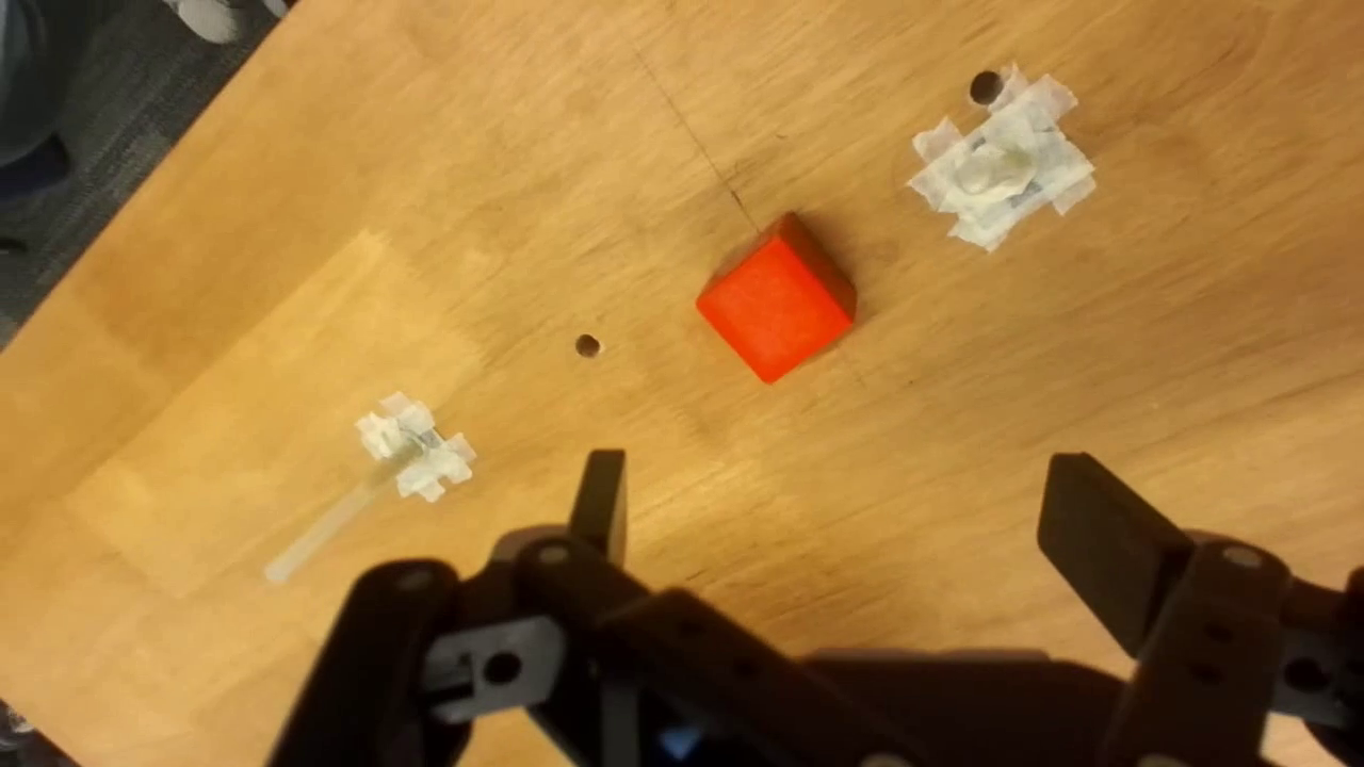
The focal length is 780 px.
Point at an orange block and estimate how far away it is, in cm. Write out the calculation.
Pixel: (779, 307)
Edges: (731, 347), (830, 259)
Apparent size = sqrt((830 - 731)**2 + (347 - 259)**2) = 132 px
Real size ~ 4.2 cm
Distance = focal length * real size / apparent size = 780 * 4.2 / 132 = 24.8 cm
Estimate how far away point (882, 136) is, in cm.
24.2
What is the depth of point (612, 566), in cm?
11.4
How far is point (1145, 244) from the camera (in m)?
0.239
